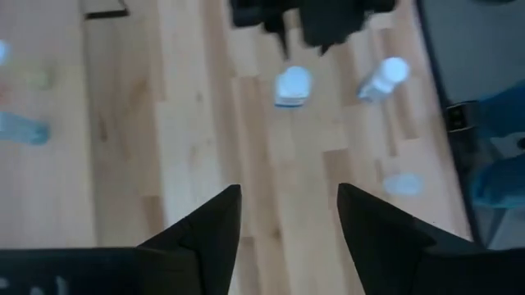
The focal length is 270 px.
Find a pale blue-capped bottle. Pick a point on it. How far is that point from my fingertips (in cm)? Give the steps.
Where the fingertips would meet: pixel (289, 197), depth ≈ 11.0 cm
Pale blue-capped bottle: pixel (22, 130), depth ≈ 23.6 cm
Ahead = object depth - fingertip depth = 23.6 - 11.0 = 12.6 cm
Right of the fingertips ≈ -22.8 cm
Down from the fingertips ≈ -3.7 cm
Distance = √(ahead² + right² + down²) = √(12.6² + (-22.8)² + (-3.7)²) = 26.3 cm
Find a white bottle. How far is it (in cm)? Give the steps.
Pixel: (392, 73)
Edge pixels: (364, 100), (403, 60)
Span in the image = √((403 - 364)² + (100 - 60)²) = 56 px
Physical span ≈ 8.6 cm
Depth = focal length · physical span / span in the image = 270 · 8.6 / 56 = 41.5 cm
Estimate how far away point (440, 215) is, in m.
0.454
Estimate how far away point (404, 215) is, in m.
0.075
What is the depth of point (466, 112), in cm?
42.6
